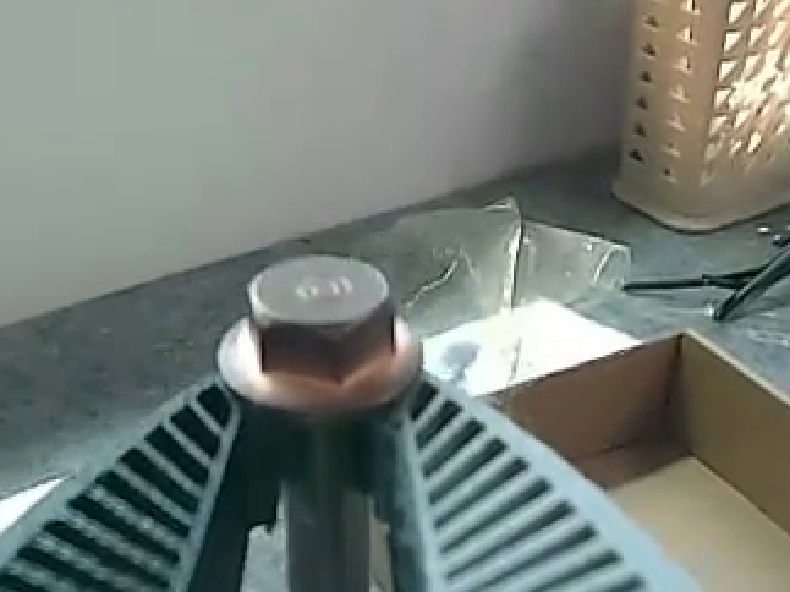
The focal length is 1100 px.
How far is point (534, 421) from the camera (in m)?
0.411
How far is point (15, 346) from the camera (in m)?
0.508
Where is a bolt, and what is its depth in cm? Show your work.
Location: (319, 309)
Endpoints: (250, 319), (395, 319)
Apparent size = 395 - 250 = 145 px
Real size ≈ 1.5 cm
Distance from the camera = focal length · real size / apparent size = 1100 · 1.5 / 145 = 11.4 cm
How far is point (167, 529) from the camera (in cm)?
10.1
